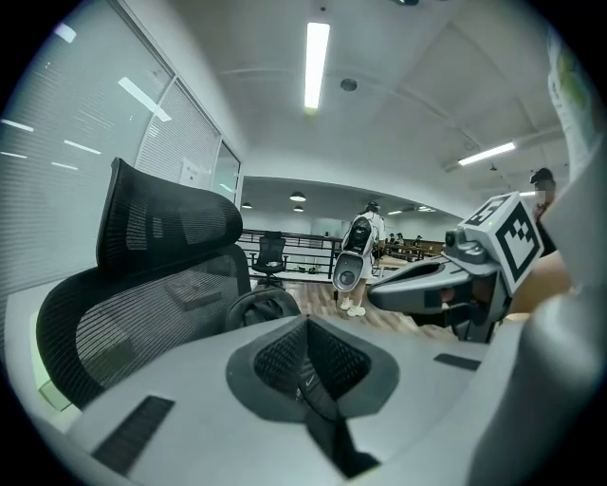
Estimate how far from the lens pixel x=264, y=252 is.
2.62 meters
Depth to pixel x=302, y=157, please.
2.72 meters
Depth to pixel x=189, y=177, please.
1.25 meters
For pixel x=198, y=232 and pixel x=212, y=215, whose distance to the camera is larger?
Pixel x=212, y=215
